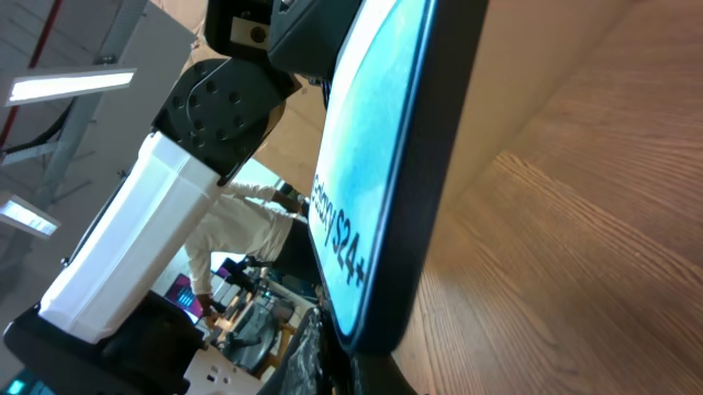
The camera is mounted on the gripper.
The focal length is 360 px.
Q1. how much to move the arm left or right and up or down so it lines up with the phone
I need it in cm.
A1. 0.8 centimetres to the right and 5.3 centimetres up

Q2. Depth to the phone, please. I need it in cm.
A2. 5.2 centimetres

